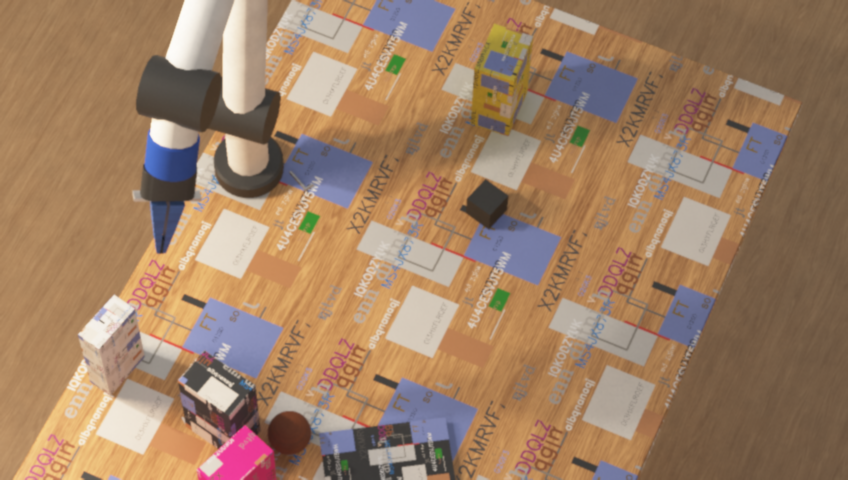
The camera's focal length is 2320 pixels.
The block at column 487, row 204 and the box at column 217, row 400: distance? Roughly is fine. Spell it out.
Fifty-eight centimetres.
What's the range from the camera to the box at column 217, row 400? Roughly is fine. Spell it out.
Three hundred thirty-nine centimetres.
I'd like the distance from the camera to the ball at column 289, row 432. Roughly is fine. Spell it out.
Three hundred forty-eight centimetres.
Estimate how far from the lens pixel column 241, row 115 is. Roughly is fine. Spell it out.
Three hundred fifty-seven centimetres.
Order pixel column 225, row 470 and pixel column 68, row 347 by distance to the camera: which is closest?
Pixel column 225, row 470.
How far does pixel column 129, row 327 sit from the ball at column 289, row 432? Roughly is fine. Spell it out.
Twenty-nine centimetres.
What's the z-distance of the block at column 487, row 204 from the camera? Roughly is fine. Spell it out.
Three hundred sixty-nine centimetres.
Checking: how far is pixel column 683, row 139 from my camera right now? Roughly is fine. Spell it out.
Three hundred eighty-two centimetres.
